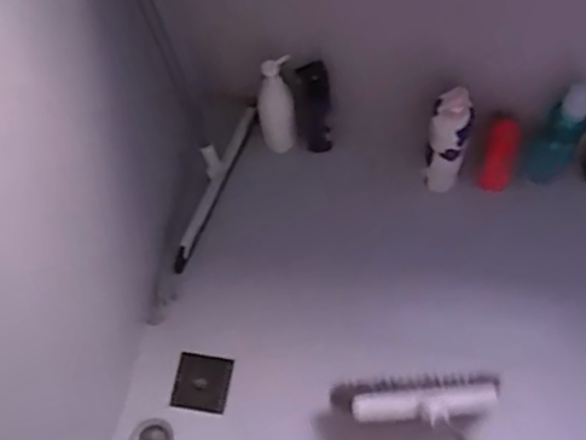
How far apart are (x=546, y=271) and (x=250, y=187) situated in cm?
61.6

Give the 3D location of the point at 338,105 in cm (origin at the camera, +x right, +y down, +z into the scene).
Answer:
(9.6, -23.9, 159.8)

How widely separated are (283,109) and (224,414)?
573 millimetres

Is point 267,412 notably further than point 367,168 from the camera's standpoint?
No

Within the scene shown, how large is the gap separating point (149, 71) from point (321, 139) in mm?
444

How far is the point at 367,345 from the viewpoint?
5.068 feet

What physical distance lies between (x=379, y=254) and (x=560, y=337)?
40.1 cm

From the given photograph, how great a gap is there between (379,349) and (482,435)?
27.8 cm

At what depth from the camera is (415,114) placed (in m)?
1.59

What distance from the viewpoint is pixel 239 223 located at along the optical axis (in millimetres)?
1487

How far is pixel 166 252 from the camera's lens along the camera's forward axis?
143.2 cm

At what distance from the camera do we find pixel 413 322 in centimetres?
156.3

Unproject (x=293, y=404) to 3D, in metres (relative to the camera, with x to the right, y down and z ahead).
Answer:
(0.000, 0.350, 1.433)

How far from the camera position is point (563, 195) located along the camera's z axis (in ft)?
4.81

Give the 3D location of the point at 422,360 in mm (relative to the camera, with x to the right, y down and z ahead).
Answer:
(269, 293, 1562)

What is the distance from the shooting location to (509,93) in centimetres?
189.1

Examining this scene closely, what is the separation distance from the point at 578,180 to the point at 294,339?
2.066ft

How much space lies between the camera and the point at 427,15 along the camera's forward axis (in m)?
1.89

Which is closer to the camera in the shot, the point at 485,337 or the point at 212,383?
the point at 212,383

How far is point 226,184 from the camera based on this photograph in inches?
58.28
